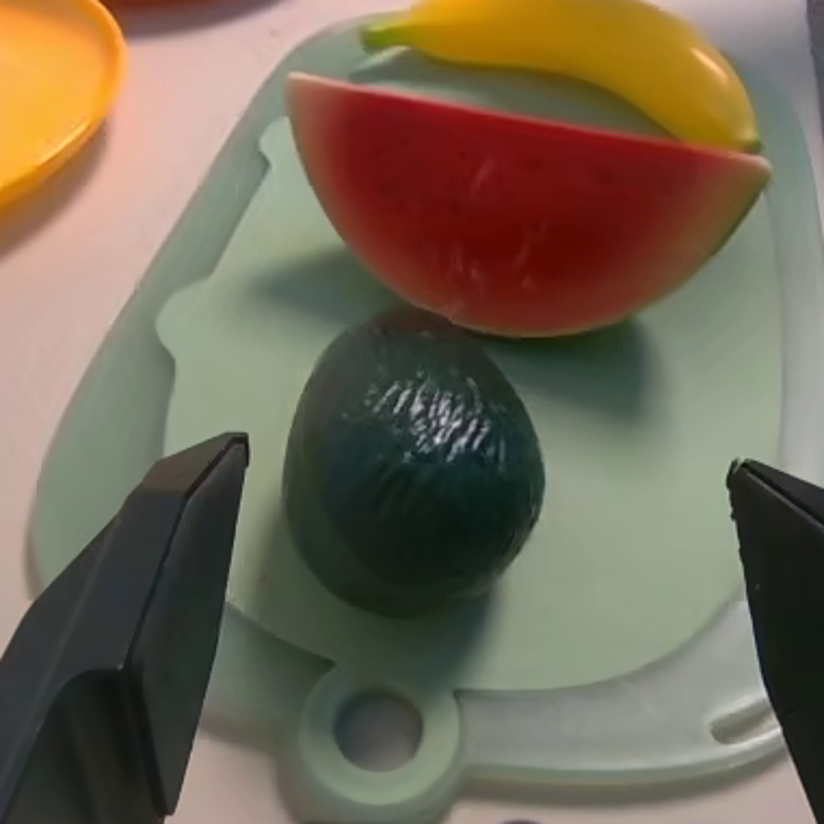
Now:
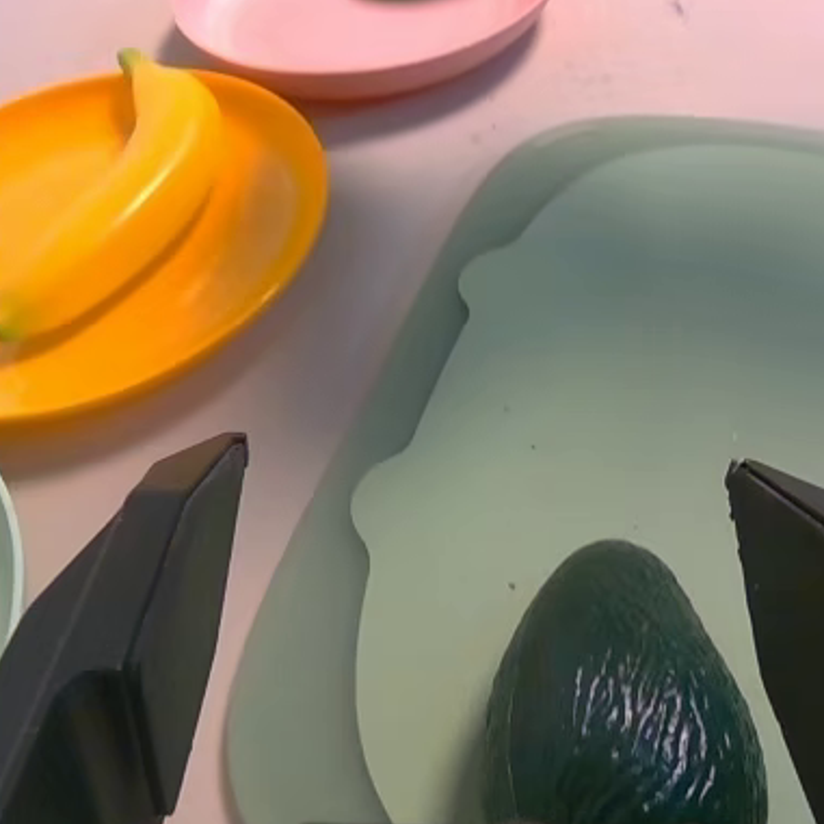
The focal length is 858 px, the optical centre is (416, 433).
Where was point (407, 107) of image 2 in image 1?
[207, 4]
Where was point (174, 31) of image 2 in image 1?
out of view
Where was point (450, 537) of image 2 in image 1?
[254, 342]
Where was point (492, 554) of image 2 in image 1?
[294, 353]
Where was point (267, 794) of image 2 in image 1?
hidden
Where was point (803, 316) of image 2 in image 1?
hidden
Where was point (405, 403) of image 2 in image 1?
[209, 241]
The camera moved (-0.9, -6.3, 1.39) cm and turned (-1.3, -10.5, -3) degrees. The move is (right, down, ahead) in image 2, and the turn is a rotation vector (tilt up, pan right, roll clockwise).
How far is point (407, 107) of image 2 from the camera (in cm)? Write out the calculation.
Same point in image 1: (207, 4)
Lens distortion: small
Without the rotation = (207, 4) rotated by (1.3, 10.5, 3) degrees = (389, -16)
Disparity in y = -16 - 107 = -123 px
Pixels from centre = -16 - 433 = -449 px
Depth = (focal length · move down - pixels from centre · move ahead) / disparity = (858 · (-6.3) - (-449) · 1.39) / (-123) = (-5405.4 - (-624.11)) / (-123) = -4781.29 / (-123) = 38.9 cm
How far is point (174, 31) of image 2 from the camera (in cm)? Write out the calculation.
Same point in image 1: out of view, so can't triangulate
Estimated depth ≈ 44.3 cm
